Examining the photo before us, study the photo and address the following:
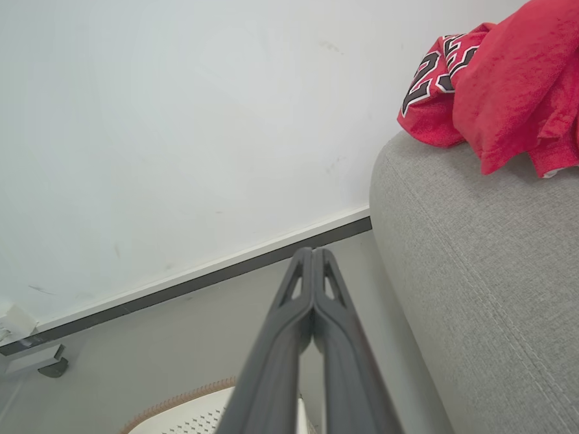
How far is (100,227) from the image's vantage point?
76.9 cm

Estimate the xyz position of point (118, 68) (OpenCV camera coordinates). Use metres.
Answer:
(-0.301, -0.262, 0.594)

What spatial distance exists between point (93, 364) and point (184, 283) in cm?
30.2

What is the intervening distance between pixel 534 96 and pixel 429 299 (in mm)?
175

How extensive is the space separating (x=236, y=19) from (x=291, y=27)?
92 mm

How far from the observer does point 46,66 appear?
1.929 feet

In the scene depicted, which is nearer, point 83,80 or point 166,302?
point 83,80

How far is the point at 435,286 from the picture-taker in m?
0.264

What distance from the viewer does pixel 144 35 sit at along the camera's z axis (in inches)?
22.37

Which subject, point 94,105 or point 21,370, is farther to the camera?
point 21,370

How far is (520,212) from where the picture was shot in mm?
226

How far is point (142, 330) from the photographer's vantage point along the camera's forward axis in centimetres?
84.7

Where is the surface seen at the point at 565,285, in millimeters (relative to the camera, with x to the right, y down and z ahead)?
(170, 42, 175)

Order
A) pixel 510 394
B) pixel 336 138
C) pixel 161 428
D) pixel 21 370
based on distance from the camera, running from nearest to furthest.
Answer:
1. pixel 510 394
2. pixel 161 428
3. pixel 336 138
4. pixel 21 370

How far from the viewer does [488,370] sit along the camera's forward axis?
194 mm

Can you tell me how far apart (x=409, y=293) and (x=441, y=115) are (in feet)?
0.614

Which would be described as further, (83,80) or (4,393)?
(4,393)

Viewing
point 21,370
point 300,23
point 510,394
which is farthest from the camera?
point 21,370

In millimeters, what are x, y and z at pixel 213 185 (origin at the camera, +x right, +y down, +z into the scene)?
(-167, -69, 723)

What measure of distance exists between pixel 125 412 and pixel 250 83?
2.341 feet

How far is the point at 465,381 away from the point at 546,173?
16.8 centimetres

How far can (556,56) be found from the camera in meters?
0.184

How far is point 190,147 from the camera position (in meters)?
0.676
